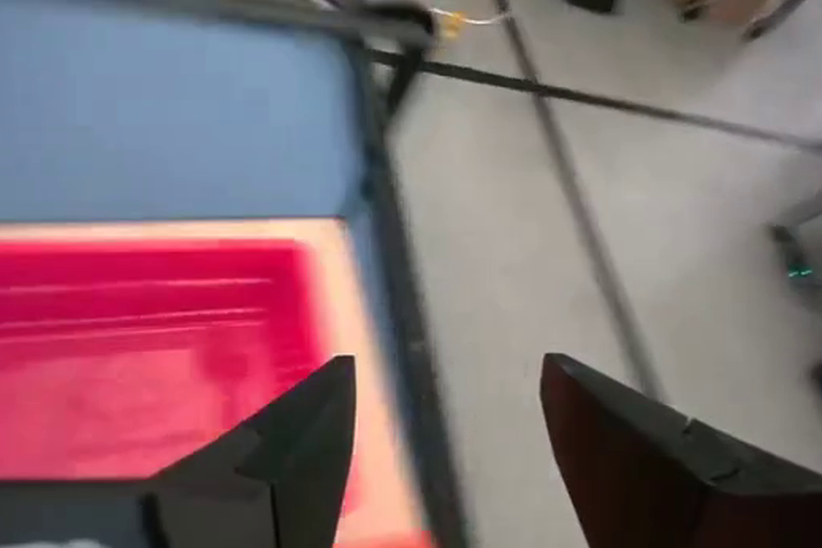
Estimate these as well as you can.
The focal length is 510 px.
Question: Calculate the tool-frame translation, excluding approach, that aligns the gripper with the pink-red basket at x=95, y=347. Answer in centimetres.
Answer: 14.3 left / 4.8 down

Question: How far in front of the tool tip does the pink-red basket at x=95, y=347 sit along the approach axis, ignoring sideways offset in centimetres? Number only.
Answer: 10.3

